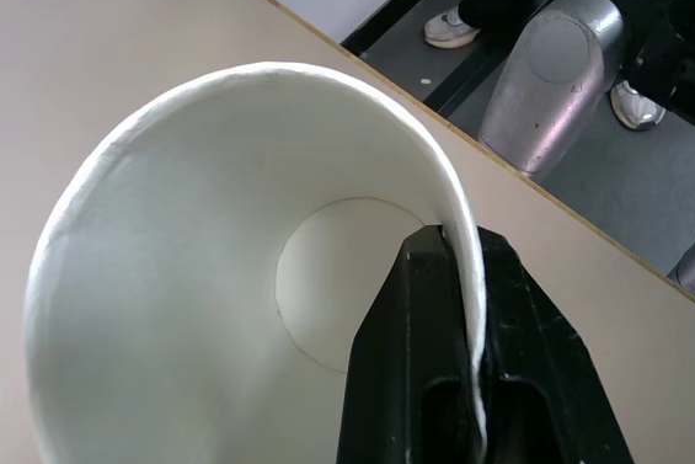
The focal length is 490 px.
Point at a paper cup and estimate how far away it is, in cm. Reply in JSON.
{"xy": [217, 250], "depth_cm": 11.2}
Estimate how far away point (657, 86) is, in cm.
33.6
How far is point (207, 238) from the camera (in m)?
0.107
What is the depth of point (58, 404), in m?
0.073
